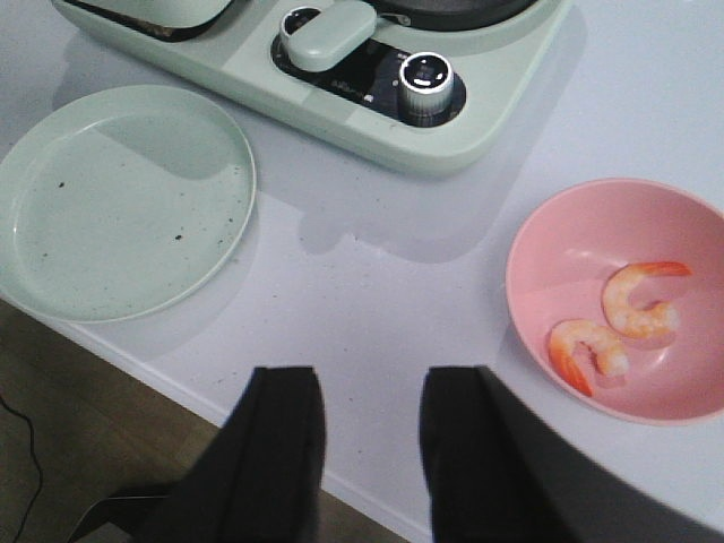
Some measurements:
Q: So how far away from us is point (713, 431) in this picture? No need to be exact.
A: 313 mm
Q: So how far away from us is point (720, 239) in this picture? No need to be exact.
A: 308 mm
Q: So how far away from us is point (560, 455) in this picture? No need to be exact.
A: 82 mm
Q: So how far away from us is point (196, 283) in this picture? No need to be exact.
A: 347 mm
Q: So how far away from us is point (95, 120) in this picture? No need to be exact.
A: 422 mm
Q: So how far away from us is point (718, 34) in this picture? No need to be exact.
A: 436 mm
